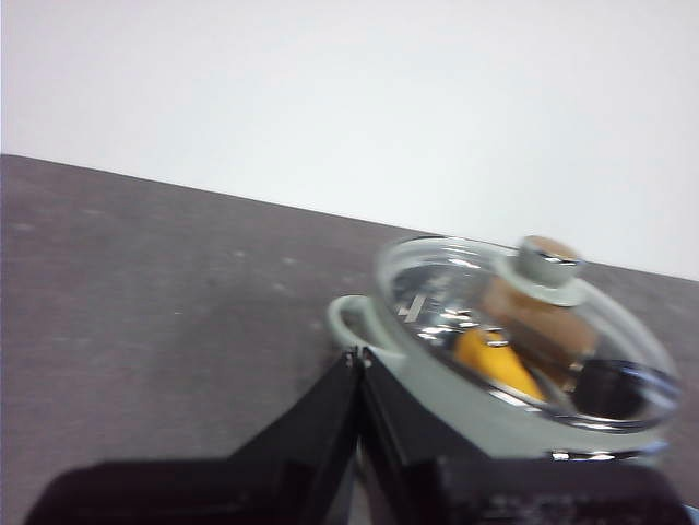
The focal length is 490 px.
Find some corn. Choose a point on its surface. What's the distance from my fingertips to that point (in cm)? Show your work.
Where the fingertips would meet: pixel (357, 363), depth ≈ 13.3 cm
Corn: pixel (494, 362), depth ≈ 40.8 cm
Forward = object depth − fingertip depth = 40.8 − 13.3 = 27.5 cm
Right of the fingertips ≈ 11.2 cm
Down from the fingertips ≈ 5.5 cm
Total distance = √(forward² + right² + down²) = √(27.5² + 11.2² + 5.5²) = 30.2 cm
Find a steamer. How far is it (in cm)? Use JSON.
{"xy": [437, 384], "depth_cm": 30.2}
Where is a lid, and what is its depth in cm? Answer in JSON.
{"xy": [525, 328], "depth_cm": 40.0}
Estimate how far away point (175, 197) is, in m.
0.729
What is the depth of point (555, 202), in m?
0.942
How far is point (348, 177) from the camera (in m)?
0.839
